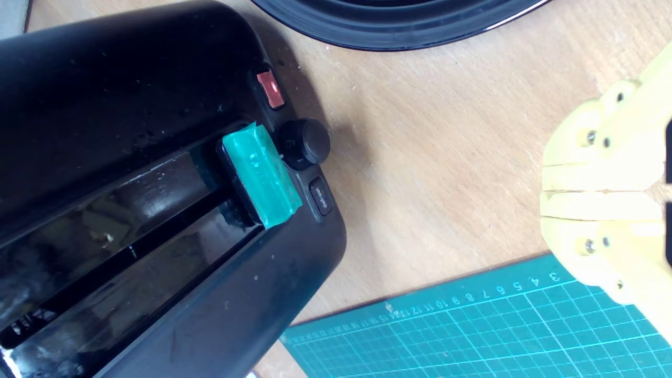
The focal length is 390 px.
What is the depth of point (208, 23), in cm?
25.6
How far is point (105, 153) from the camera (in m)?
0.19
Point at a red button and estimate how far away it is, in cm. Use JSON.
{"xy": [266, 79], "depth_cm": 27.9}
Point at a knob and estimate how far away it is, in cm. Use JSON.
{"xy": [304, 143], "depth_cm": 27.4}
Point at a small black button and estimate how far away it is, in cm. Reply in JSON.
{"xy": [318, 188], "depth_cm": 30.8}
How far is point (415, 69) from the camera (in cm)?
27.3
